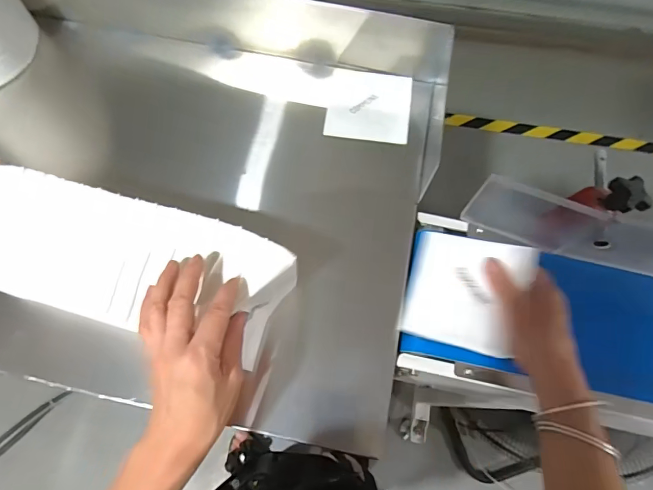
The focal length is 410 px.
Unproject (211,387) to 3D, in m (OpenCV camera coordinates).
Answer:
(-0.086, 0.106, 0.305)

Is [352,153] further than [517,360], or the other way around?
[352,153]

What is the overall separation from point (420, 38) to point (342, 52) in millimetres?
110

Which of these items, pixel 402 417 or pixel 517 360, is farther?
pixel 402 417

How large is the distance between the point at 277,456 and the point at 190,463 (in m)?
0.16

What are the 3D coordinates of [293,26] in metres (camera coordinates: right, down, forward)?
(-0.047, -0.305, 0.570)

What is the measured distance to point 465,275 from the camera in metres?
0.45

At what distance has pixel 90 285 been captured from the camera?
1.224 feet

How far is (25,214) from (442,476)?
128.3 centimetres

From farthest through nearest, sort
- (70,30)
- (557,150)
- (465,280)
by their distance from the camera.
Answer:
(557,150) → (70,30) → (465,280)

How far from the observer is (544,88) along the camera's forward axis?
1950 millimetres

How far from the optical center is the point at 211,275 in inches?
14.71

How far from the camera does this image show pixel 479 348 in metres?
0.44

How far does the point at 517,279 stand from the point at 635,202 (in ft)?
0.51

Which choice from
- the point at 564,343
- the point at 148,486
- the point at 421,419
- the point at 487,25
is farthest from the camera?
the point at 487,25

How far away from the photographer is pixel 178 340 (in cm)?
31.3

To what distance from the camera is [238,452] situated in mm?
465

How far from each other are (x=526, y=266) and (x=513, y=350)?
0.290 ft

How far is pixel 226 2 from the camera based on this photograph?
1.852ft

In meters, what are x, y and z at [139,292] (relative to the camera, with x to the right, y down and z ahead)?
(-0.166, 0.042, 0.363)

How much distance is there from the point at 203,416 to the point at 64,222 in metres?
0.24

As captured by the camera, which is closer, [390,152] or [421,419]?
[390,152]

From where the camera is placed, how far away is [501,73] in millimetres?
1966
